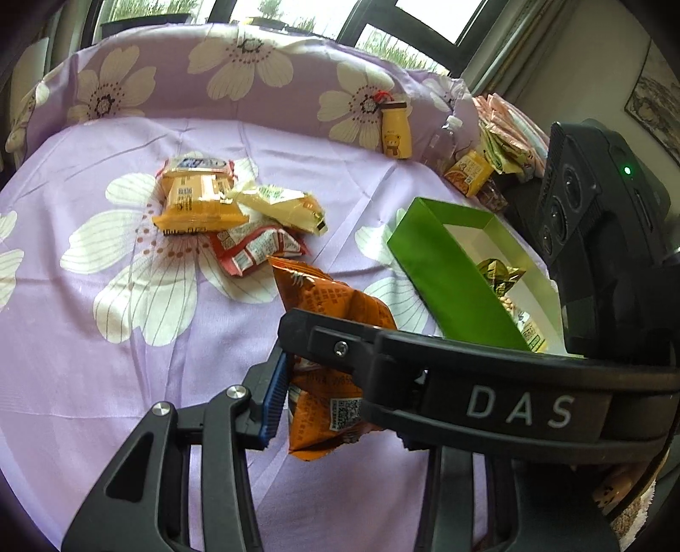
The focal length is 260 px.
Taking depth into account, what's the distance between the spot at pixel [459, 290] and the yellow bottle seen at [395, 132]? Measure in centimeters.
44.2 centimeters.
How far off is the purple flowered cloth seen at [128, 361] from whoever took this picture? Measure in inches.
4.8 inches.
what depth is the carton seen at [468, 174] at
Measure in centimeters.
57.8 centimeters.
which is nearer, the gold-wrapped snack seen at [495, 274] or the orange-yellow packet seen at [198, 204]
The orange-yellow packet.
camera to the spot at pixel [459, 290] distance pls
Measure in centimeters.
22.3 centimeters.
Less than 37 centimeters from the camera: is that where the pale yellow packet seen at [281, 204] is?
Yes.
